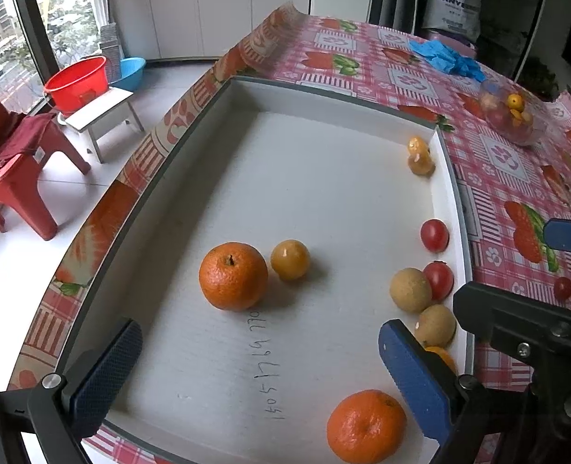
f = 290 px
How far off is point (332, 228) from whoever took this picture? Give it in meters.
0.202 meters.
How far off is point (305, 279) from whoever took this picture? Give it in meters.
0.178 meters.
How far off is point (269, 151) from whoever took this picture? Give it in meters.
0.241 meters.
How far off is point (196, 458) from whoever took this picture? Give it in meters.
0.099 meters.
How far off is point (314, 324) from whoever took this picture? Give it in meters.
0.162 meters.
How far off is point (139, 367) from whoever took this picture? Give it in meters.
0.137 meters.
